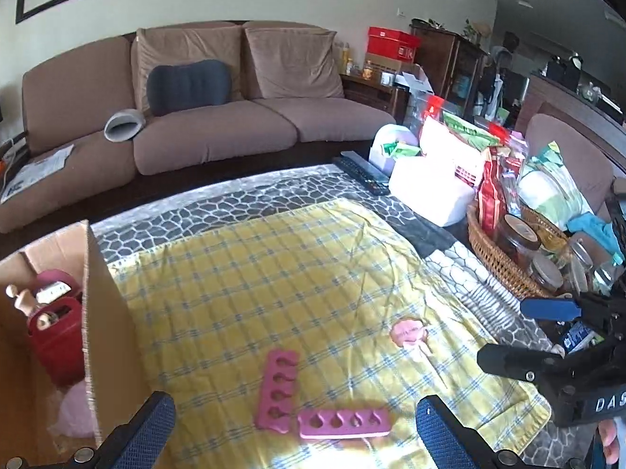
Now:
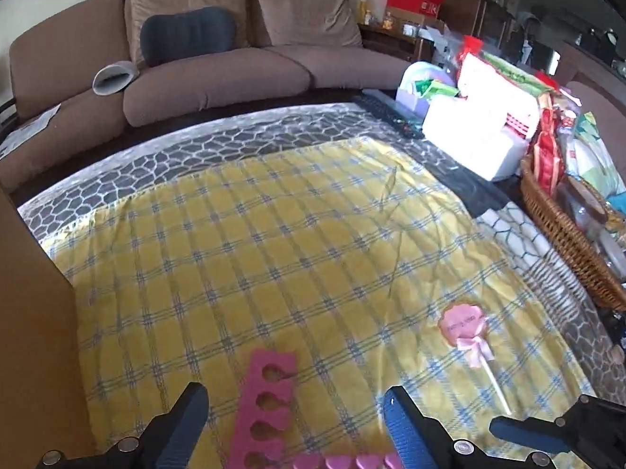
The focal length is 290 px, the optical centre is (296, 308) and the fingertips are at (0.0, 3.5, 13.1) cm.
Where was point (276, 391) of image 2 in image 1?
[285, 373]
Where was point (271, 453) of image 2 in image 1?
[284, 408]
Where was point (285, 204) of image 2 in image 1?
[284, 256]
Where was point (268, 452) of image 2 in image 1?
[282, 407]
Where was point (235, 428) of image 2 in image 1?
[260, 395]
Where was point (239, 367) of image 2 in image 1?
[260, 360]
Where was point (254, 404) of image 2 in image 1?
[272, 380]
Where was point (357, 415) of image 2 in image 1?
[336, 388]
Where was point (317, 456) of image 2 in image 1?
[312, 411]
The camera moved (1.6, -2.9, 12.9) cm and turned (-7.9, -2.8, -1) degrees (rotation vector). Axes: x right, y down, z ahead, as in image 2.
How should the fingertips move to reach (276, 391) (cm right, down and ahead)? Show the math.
In image 1: (285, 373)
Lens distortion: small
Corrected for the turn = (285, 373) rotated by (7.9, 2.8, 1) degrees = (299, 332)
Parallax in y = 332 - 391 = -59 px
Pixels from centre = 332 - 308 = 24 px
Depth = (focal length * move down - pixels from centre * move ahead) / parallax = (290 * (-2.9) - 24 * 12.9) / (-59) = (-841 - 309.6) / (-59) = -1150.6 / (-59) = 19.5 cm
Right of the camera ≈ -1.4 cm
Down from the camera ≈ 5.8 cm
Offset = (right, down, depth) - fingertips = (-1.4, 5.8, 19.5) - (0.0, 3.5, 13.1) = (-1.4, 2.3, 6.4) cm
Between the fingers? no
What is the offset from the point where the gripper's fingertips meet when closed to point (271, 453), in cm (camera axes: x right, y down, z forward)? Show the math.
In image 1: (284, 408)
Lens distortion: too large to triangulate
Depth by eye ≈ 16.6 cm
Right of the camera ≈ -1.5 cm
Down from the camera ≈ 9.1 cm
Offset = (right, down, depth) - fingertips = (-1.5, 9.1, 16.6) - (0.0, 3.5, 13.1) = (-1.5, 5.6, 3.5) cm
Between the fingers? no
